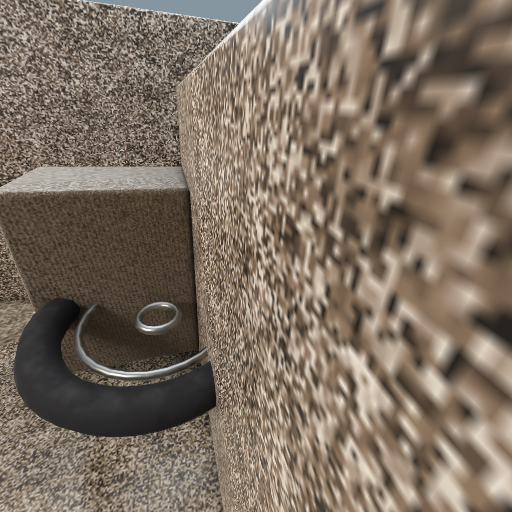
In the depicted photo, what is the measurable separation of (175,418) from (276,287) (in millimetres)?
561

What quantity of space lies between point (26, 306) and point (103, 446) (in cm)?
93.5

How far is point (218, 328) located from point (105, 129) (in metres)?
1.139

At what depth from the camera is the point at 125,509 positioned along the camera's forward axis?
2.369 ft

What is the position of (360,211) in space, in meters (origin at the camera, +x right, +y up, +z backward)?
(0.034, 0.014, -0.089)

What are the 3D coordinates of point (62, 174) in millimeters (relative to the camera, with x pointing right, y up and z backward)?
(-622, 262, -888)

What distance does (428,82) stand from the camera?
0.205 feet

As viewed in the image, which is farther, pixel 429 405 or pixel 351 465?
pixel 351 465

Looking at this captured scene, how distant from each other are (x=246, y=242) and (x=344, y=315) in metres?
0.142

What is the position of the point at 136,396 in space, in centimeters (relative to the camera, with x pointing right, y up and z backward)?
(-25.4, -29.8, -58.7)

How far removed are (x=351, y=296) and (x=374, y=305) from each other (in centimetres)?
1.2

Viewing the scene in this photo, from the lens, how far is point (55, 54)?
1.036 metres

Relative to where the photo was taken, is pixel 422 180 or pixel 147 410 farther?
pixel 147 410

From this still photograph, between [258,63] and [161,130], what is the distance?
49.21 inches

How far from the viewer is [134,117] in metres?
1.198

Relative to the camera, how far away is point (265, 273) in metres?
0.191

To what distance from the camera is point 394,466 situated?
8.5 centimetres

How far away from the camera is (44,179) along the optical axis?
2.705 feet

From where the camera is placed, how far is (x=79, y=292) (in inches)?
34.27

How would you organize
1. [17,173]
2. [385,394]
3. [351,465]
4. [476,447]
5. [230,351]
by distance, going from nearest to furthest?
[476,447] < [385,394] < [351,465] < [230,351] < [17,173]

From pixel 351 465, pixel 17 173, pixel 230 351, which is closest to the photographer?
pixel 351 465

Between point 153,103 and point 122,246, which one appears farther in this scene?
point 153,103

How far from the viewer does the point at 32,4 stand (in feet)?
3.151
